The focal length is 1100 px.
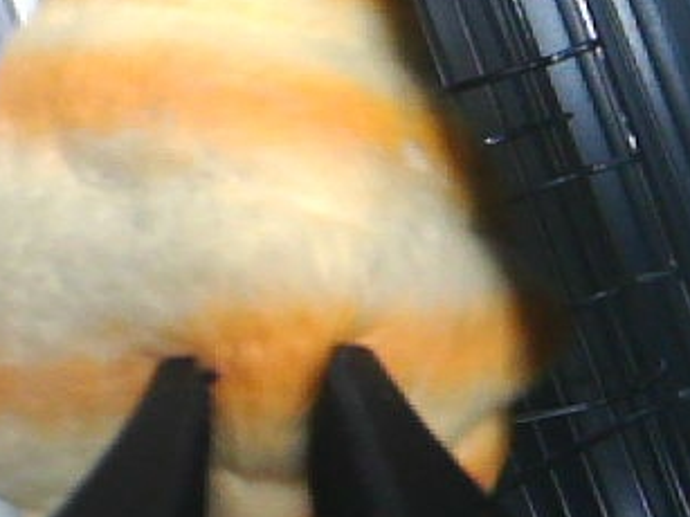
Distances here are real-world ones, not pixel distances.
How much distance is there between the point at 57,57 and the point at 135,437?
60mm

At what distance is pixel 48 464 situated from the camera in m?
0.129

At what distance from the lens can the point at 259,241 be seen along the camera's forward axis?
0.121m

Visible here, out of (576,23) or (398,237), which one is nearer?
(398,237)

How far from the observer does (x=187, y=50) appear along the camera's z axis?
0.134 metres

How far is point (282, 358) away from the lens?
0.388 ft

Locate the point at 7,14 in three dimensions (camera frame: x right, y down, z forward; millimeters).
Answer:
(-67, -48, 211)

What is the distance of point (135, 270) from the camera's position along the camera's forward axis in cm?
12.3

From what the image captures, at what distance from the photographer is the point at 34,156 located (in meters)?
0.136

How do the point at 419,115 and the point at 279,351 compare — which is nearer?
the point at 279,351

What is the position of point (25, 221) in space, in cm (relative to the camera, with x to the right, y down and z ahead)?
(-3.8, -0.4, 13.1)

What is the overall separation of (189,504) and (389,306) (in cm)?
4.1

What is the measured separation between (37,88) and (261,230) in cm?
3.8

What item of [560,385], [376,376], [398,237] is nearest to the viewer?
[376,376]

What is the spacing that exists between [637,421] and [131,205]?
19.3cm

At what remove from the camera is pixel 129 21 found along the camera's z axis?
137 millimetres

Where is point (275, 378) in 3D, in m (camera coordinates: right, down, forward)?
(-0.007, 0.013, 0.119)

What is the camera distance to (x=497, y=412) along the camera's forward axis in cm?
14.3

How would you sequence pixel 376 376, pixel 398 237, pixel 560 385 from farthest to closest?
1. pixel 560 385
2. pixel 398 237
3. pixel 376 376

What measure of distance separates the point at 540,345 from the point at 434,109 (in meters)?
0.035

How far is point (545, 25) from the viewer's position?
0.944 ft

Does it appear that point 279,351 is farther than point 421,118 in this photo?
No

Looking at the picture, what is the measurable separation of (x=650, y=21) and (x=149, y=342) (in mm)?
192
